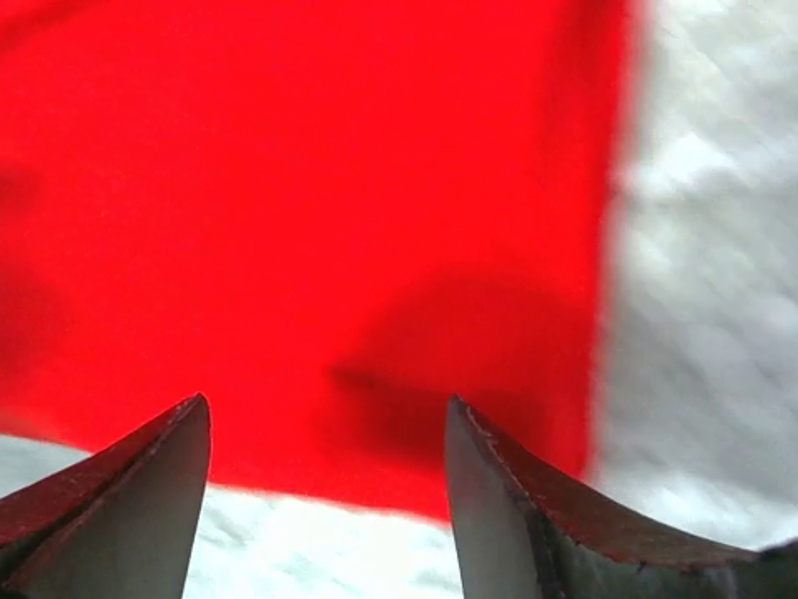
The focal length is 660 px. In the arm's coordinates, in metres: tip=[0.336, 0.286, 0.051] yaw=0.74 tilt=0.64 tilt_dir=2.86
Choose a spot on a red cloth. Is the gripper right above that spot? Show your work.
Red cloth: pixel (288, 178)
Spot straight below the gripper: (373, 364)
Offset right in the picture ≈ -0.023 m
Offset up in the picture ≈ 0.048 m
Picture right, in the arm's axes = (cos(yaw), sin(yaw)) = (cos(0.74), sin(0.74)) = (0.738, 0.674)
Picture up, in the arm's axes = (-sin(yaw), cos(yaw)) = (-0.674, 0.738)
Move = offset right · picture right + offset up · picture up = -0.023 · (0.738, 0.674) + 0.048 · (-0.674, 0.738) = (-0.049, 0.020) m
Target = tip + move = (0.336, 0.286) + (-0.049, 0.020) = (0.287, 0.306) m
Length of the move = √((-0.049)² + 0.020²) = 0.053 m
Lined up (within 0.02 m)? 0.053 ≥ 0.02, so no
